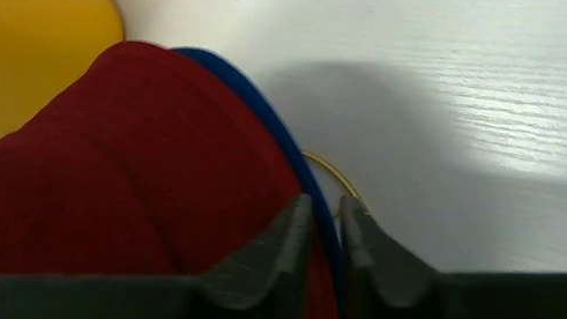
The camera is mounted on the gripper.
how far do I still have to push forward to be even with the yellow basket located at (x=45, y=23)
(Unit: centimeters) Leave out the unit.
20.0
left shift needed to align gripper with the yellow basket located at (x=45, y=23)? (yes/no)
Yes.
